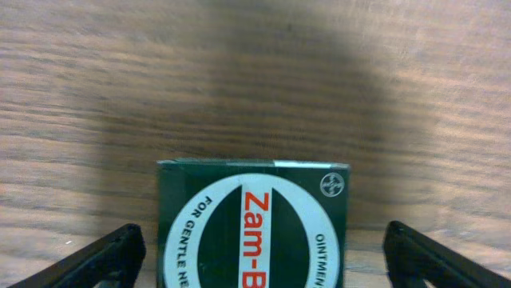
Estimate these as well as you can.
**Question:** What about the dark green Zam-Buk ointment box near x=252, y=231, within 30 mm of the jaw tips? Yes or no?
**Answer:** Yes

